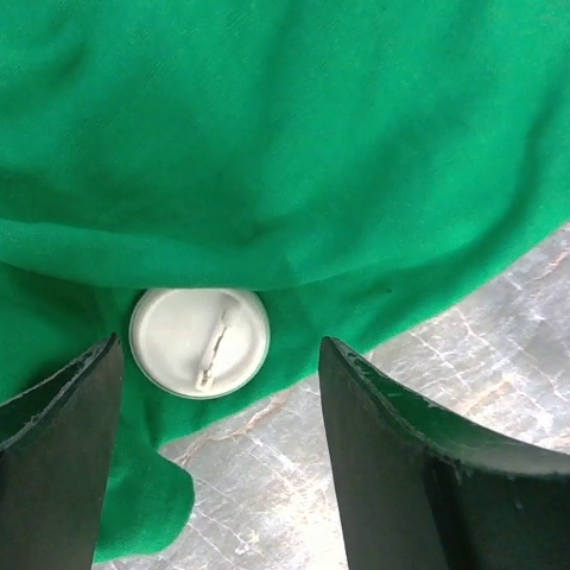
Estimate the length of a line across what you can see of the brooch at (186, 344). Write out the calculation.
Real span ≈ 4.2 cm
Edge pixels: (131, 344), (268, 344)
Span in the image = 268 − 131 = 137 px
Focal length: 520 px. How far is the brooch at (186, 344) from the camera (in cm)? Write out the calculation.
Distance = focal length × real span ÷ span in the image = 520 × 4.2 ÷ 137 = 15.9 cm
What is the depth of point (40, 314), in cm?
13.6
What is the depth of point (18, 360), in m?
0.13
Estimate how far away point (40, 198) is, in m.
0.14
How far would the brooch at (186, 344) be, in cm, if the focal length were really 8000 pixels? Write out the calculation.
Distance = focal length × real span ÷ span in the image = 8000 × 4.2 ÷ 137 = 245.3 cm
